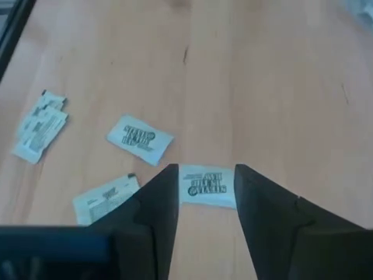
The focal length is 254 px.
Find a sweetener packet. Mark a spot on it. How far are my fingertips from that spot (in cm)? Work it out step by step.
Where the fingertips would meet: at (203, 182), depth ≈ 10.9 cm
Sweetener packet: at (205, 185), depth ≈ 22.8 cm
Ahead = object depth − fingertip depth = 22.8 − 10.9 = 11.9 cm
Right of the fingertips ≈ 1.3 cm
Down from the fingertips ≈ 2.3 cm
Total distance = √(ahead² + right² + down²) = √(11.9² + 1.3² + 2.3²) = 12.2 cm
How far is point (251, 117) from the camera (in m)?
0.25
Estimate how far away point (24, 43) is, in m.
0.34
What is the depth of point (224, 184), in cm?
22.6
